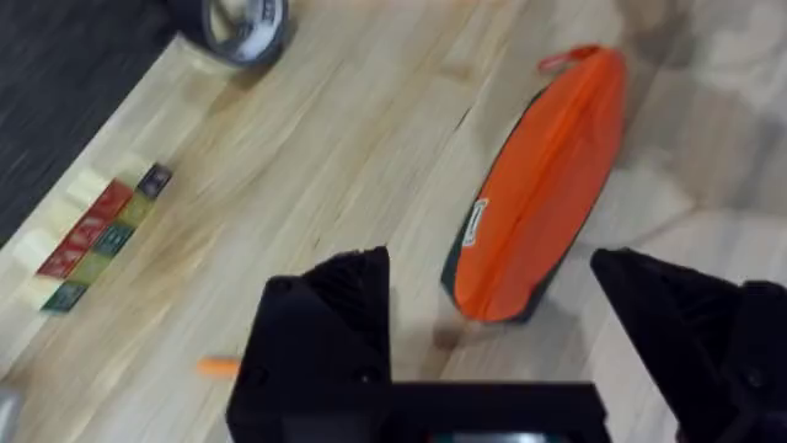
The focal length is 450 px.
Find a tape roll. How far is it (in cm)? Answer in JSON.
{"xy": [236, 30], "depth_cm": 45.0}
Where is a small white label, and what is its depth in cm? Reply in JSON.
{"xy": [469, 240], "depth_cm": 34.2}
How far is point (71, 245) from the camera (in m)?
0.360
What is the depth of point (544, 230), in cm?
30.5
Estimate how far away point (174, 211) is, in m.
0.415
